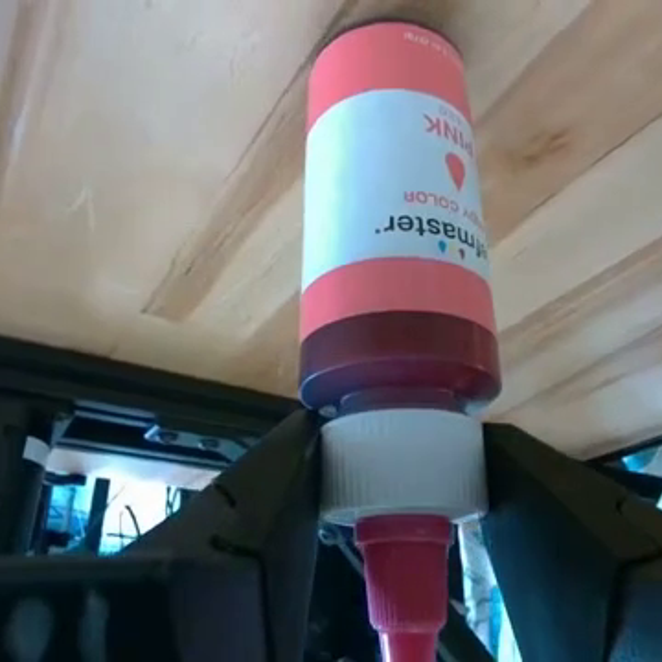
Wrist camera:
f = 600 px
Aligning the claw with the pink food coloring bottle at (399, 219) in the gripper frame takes 0.002m to the left and 0.039m up.
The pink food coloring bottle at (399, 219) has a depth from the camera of 0.103m.
